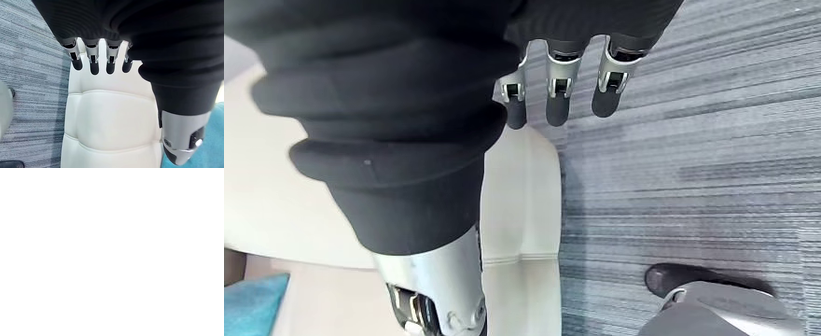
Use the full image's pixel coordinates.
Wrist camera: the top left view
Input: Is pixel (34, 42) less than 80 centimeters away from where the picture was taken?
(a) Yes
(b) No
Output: a
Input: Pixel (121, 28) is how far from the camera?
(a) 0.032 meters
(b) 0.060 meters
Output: b
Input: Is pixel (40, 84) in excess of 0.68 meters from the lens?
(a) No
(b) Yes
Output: a
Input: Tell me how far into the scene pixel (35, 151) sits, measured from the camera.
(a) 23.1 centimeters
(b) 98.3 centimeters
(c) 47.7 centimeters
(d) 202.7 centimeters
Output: c
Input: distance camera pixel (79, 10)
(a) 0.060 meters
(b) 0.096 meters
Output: a
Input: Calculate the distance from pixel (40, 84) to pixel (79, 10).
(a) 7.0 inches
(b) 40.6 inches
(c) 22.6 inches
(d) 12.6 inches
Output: c
